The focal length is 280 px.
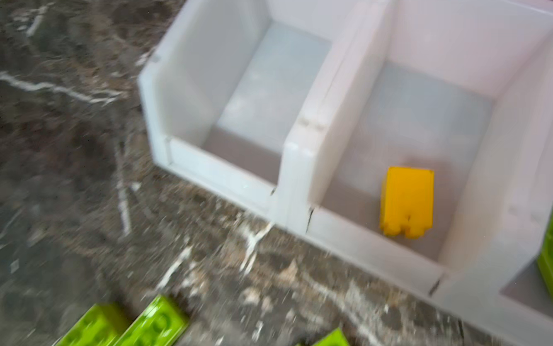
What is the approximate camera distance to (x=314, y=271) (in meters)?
0.214

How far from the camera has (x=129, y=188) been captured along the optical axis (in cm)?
27.8

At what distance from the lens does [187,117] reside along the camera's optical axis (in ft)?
0.790

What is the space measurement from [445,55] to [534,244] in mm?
151

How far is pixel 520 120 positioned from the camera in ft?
0.490

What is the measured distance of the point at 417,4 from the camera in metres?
0.194

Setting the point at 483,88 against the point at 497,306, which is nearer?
the point at 497,306

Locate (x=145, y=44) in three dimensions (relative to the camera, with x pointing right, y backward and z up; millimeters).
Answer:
(-132, -330, 122)

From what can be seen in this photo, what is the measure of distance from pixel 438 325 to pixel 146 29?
15.03 inches

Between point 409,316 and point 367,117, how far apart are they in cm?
15.4

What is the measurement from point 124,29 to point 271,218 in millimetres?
271

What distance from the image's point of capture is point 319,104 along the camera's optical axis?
6.59 inches

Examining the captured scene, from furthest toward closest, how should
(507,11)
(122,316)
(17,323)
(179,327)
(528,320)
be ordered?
(17,323) → (122,316) → (179,327) → (507,11) → (528,320)

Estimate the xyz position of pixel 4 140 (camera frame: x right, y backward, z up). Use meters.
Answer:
(-0.270, -0.330, 0.027)

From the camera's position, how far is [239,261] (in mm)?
231

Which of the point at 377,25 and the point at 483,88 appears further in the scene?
the point at 483,88

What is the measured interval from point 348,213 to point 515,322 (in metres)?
0.124

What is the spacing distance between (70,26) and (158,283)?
291mm

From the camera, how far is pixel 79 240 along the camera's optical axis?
10.74 inches

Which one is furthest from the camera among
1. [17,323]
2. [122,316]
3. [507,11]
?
[17,323]

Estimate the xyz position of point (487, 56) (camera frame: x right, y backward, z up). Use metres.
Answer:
(0.154, -0.194, 0.079)

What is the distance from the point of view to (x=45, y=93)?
0.338 metres

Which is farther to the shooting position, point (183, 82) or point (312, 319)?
point (183, 82)
